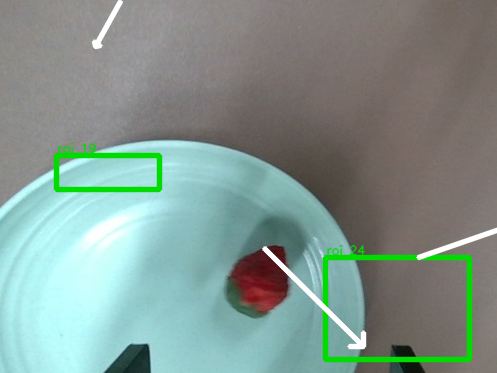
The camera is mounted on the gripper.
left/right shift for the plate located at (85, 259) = Left: 3.8 in.
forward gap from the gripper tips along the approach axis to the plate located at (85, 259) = 1.6 in.
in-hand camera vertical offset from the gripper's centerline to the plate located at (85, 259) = Up: 1.1 in.
